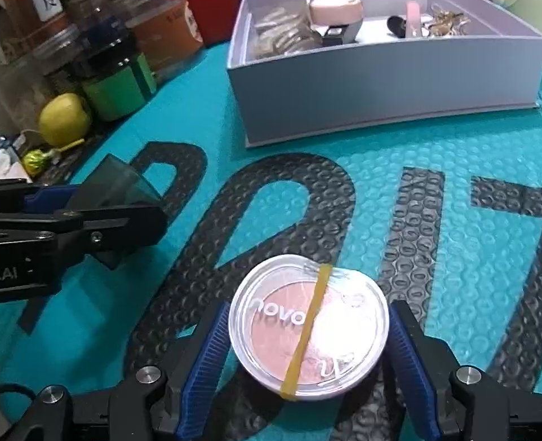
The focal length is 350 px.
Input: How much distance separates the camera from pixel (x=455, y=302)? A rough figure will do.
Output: around 129mm
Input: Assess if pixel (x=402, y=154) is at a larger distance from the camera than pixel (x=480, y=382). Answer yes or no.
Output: yes
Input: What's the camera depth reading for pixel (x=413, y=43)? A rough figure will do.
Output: around 171mm
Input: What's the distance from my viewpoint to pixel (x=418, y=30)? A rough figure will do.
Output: around 224mm
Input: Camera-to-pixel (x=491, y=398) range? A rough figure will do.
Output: around 60mm
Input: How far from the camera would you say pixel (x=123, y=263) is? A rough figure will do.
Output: around 186mm
